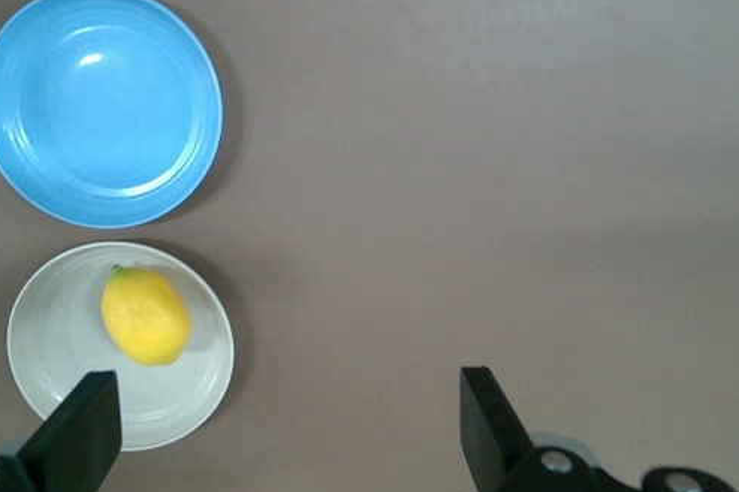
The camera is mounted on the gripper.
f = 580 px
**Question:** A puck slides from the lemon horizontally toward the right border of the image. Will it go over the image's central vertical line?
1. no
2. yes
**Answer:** 2. yes

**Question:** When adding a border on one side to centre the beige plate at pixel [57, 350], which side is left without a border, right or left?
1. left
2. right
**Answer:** 2. right

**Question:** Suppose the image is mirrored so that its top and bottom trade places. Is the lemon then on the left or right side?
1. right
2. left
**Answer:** 2. left

